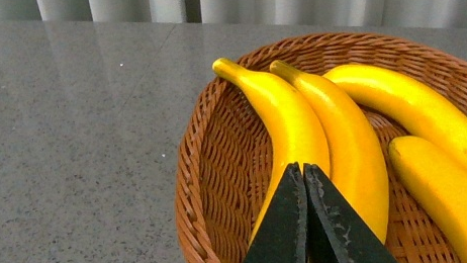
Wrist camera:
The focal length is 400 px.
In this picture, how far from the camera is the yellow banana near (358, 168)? about 26.6 cm
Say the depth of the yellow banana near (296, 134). about 28.8 cm
